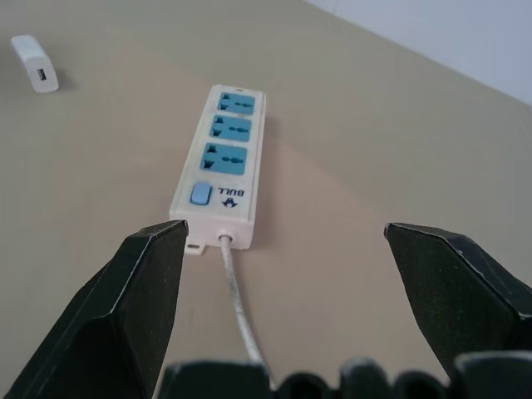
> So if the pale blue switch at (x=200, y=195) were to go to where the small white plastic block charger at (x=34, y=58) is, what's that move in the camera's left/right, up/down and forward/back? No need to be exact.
17 centimeters left / 13 centimeters up / 9 centimeters forward
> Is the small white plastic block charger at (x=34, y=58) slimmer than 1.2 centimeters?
no
